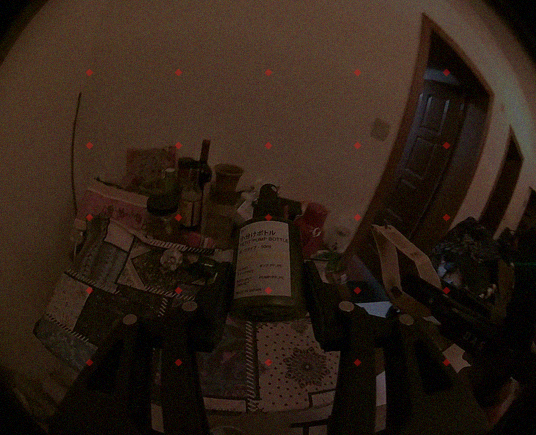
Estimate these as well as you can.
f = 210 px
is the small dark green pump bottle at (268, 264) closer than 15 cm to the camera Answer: Yes
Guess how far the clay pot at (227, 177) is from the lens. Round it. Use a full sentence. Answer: From the lens, the clay pot at (227, 177) is about 51 cm away.
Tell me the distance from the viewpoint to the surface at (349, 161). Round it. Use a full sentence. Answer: In camera coordinates, the surface at (349, 161) has a depth of 80 cm.
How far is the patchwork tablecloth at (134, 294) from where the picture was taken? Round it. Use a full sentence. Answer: From where the picture was taken, the patchwork tablecloth at (134, 294) is about 38 cm away.
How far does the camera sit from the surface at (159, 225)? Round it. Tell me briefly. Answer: The surface at (159, 225) sits 48 cm from the camera.
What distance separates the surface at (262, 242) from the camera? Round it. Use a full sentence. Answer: The camera is separated from the surface at (262, 242) by 10 cm.
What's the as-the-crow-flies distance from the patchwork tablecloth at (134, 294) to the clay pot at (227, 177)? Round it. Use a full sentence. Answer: The estimated distance from the clay pot at (227, 177) to the patchwork tablecloth at (134, 294) is 38 cm.
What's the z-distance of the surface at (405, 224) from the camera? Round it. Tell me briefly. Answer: The depth at the surface at (405, 224) is 144 cm.
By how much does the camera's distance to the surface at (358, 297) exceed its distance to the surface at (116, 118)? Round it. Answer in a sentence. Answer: The depth of the surface at (358, 297) minus the depth of the surface at (116, 118) comes out to 86 cm.
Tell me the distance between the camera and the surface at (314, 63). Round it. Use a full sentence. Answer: The surface at (314, 63) appears at a camera distance of 59 cm.
